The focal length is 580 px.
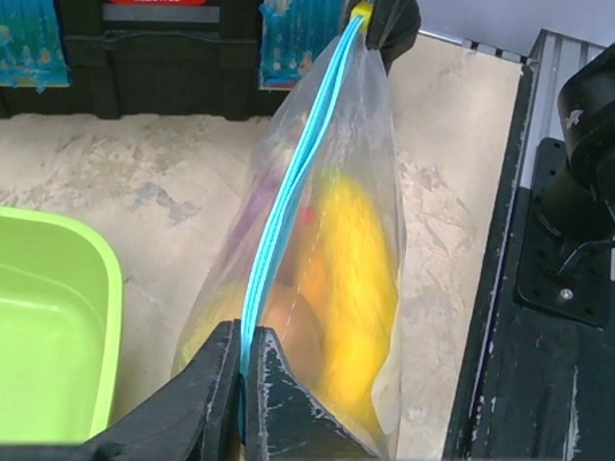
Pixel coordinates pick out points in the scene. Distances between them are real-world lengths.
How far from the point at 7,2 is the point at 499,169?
43.9cm

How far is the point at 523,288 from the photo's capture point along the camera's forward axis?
0.457m

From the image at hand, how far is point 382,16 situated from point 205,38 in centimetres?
24.0

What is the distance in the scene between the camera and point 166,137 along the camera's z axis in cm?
53.0

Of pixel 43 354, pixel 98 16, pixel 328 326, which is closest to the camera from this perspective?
pixel 328 326

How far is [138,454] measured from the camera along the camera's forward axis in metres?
0.069

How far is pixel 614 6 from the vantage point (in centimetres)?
66.4

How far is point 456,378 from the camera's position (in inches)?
16.42

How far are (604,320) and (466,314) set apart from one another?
0.104 meters

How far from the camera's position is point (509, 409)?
403mm

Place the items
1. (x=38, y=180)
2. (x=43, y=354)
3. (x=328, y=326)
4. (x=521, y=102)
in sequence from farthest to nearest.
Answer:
(x=521, y=102) → (x=38, y=180) → (x=43, y=354) → (x=328, y=326)

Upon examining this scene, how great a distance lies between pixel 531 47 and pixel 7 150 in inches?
23.68

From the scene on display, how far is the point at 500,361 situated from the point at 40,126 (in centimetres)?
44.2

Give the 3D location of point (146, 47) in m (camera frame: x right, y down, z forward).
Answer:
(-0.128, -0.145, 0.455)

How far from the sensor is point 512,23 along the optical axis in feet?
2.340

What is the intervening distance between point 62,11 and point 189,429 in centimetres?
42.3

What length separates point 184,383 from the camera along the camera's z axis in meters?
0.099

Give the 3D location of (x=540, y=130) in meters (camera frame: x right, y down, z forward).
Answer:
(0.232, -0.100, 0.590)

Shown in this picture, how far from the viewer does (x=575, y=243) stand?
47.7 cm

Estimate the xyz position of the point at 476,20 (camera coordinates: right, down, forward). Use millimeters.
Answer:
(206, -258, 726)

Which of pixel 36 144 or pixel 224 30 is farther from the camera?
pixel 36 144

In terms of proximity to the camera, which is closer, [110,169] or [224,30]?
[224,30]

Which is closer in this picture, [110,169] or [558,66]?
[110,169]
